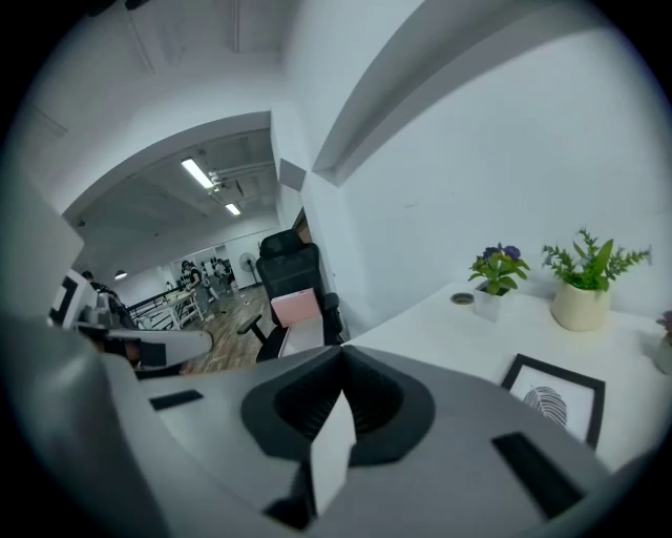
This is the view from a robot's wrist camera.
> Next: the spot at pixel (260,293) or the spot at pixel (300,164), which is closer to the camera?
The spot at pixel (300,164).
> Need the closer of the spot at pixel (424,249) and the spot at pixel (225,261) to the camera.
The spot at pixel (424,249).
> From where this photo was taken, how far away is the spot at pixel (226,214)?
407.0 centimeters.
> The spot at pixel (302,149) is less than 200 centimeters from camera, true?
Yep.
